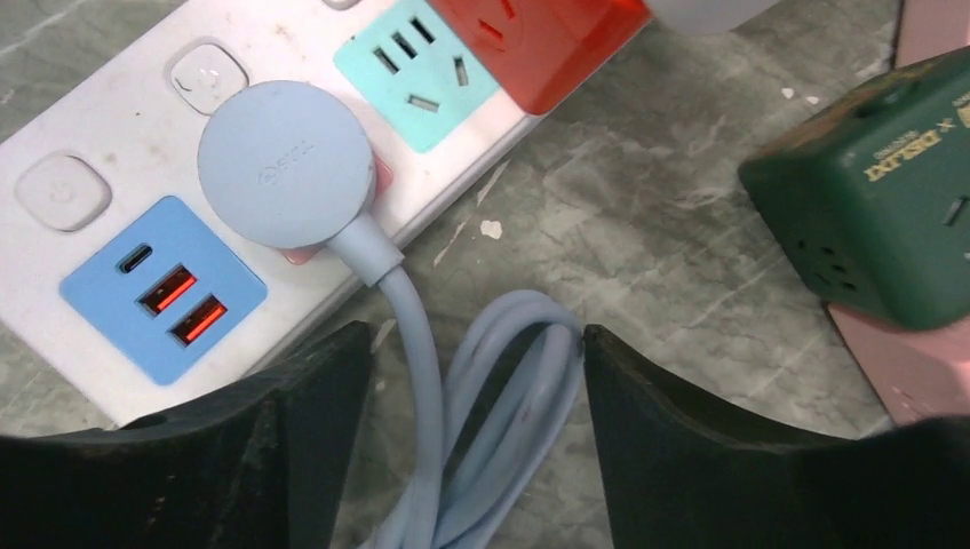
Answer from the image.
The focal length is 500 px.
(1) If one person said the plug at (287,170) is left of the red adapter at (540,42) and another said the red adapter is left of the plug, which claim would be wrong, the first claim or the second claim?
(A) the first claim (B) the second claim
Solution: (B) the second claim
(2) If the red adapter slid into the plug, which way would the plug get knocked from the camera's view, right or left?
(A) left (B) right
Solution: (A) left
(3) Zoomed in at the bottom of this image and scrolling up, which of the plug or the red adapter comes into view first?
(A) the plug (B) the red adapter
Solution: (A) the plug
